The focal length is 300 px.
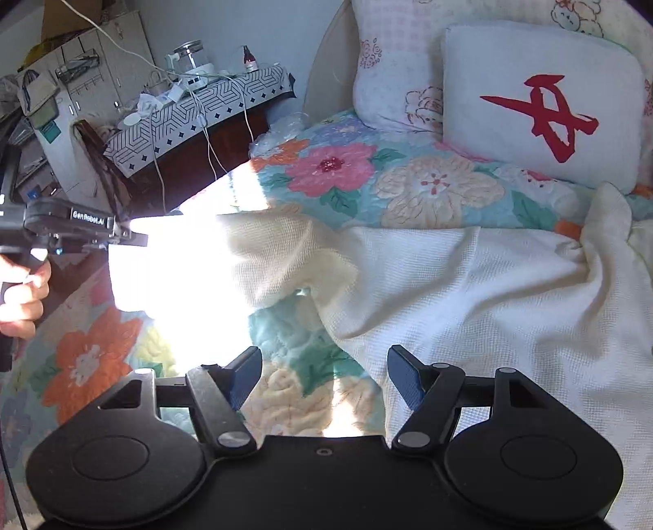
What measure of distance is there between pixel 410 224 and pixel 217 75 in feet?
3.693

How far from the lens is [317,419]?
8.54 inches

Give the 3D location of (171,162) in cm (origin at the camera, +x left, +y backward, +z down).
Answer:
(51.2, -88.1, -41.1)

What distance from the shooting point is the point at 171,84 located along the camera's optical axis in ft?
2.812

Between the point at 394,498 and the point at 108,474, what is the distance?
0.053m

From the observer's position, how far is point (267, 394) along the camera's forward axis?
24.0 centimetres

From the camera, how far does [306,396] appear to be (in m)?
0.234

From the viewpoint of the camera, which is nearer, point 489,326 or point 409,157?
point 489,326

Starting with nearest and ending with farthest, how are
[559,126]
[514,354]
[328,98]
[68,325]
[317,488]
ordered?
1. [317,488]
2. [514,354]
3. [559,126]
4. [68,325]
5. [328,98]

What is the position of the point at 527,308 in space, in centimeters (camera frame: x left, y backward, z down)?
(-17.6, -21.7, 2.2)

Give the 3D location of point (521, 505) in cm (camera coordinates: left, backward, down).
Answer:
(-3.4, -3.3, 3.8)

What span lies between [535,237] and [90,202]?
192.1 cm

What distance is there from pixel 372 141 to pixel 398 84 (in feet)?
0.447

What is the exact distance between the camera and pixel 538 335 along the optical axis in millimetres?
202

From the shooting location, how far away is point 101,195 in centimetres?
132.4

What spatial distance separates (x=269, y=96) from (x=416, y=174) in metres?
0.896

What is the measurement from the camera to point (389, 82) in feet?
1.584

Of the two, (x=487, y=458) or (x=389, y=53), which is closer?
(x=487, y=458)

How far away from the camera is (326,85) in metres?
0.790

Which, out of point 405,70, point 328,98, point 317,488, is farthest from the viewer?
point 328,98

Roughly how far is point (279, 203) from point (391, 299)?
9.56 inches

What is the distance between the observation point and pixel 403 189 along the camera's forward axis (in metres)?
0.386

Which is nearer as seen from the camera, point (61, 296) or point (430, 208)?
point (430, 208)
